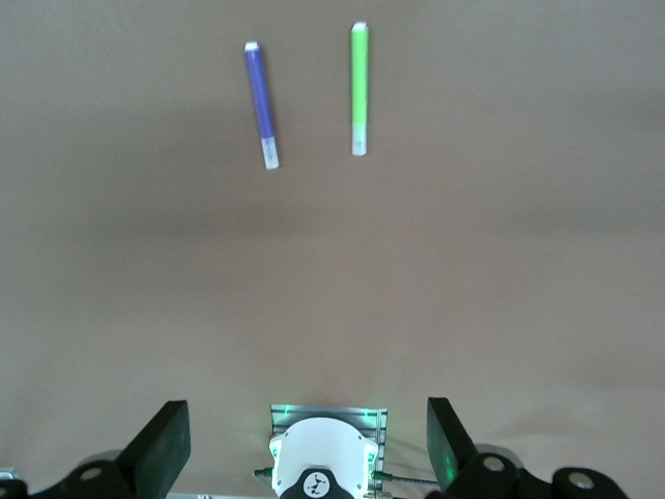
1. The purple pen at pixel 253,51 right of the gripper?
no
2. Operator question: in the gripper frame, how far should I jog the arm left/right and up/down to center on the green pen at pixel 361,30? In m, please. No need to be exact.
right: 0.04 m; up: 0.26 m
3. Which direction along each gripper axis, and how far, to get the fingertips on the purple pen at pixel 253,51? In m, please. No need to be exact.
left: 0.08 m; up: 0.25 m; forward: 0.28 m
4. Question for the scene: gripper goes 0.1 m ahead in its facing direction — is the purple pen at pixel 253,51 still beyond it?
yes
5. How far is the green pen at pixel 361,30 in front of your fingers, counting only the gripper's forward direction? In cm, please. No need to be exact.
approx. 26 cm
